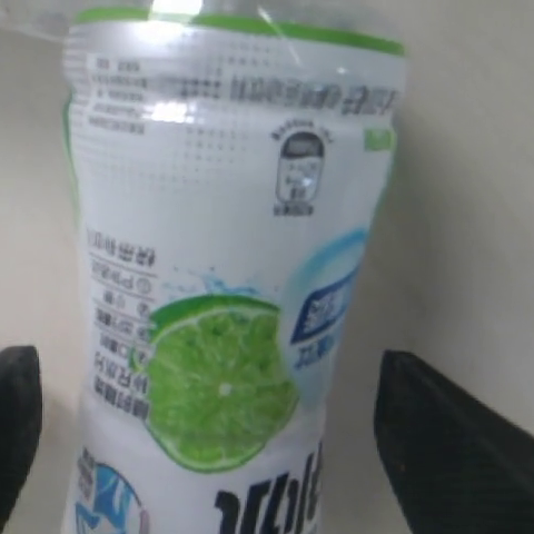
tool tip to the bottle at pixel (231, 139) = 2.3 in
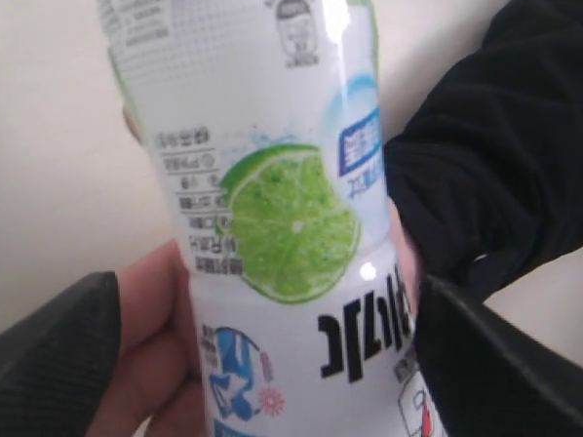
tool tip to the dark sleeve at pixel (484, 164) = 6.0 in
